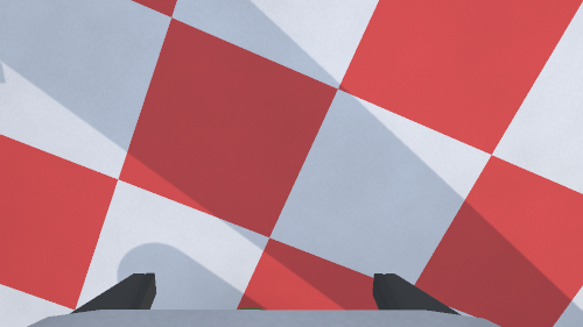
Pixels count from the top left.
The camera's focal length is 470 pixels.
Relative to my gripper, is point column 562, row 240 on the left or the right?
Hmm, right.
If I want the fingers aimed exactly at point column 533, row 112, how do I shift them without going forward? [centimeters]
Adjust 8.6 cm to the right and 3.2 cm up.
From the tips of the fingers, how far is it to point column 258, row 120? [centimeters]
6.1 cm away.
